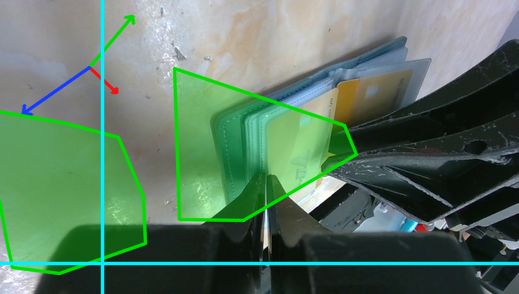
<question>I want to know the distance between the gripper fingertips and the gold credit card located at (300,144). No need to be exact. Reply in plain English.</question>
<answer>The gap is 3 cm.</answer>
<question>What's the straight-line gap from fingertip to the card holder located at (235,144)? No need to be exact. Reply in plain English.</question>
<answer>Around 3 cm, I'd say.</answer>
